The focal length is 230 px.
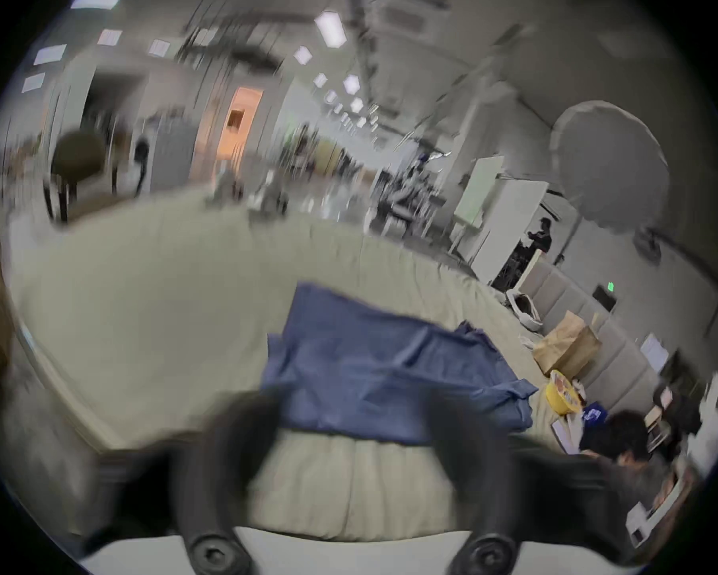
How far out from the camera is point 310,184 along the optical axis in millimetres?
4163

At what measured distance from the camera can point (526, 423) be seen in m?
0.35

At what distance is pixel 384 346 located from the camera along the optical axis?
1.375 feet

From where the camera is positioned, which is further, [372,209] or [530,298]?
[372,209]

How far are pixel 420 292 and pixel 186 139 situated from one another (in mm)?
2615

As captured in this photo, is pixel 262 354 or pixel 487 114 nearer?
pixel 262 354

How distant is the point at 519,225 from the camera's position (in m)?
2.47

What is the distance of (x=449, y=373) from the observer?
436mm

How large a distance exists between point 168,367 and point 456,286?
98.5 cm

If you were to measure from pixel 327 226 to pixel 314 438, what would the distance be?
775mm

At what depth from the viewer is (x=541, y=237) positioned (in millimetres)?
3343

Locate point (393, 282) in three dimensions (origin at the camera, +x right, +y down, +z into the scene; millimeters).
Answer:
(106, -16, 686)

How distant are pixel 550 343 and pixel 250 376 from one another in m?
0.94

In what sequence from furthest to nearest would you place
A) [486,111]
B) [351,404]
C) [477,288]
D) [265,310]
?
[486,111] → [477,288] → [265,310] → [351,404]

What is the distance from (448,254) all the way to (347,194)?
2479 mm

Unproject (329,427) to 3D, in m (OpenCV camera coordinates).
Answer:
(-0.036, 0.169, 0.239)

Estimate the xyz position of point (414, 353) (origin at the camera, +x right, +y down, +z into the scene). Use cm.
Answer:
(11.1, 13.1, 43.2)

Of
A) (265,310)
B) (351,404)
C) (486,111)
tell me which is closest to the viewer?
(351,404)

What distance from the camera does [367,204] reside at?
4.52 metres

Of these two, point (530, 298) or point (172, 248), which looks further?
point (530, 298)

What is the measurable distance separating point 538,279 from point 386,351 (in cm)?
123.7

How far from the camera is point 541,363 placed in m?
0.65

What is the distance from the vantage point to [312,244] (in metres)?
0.67
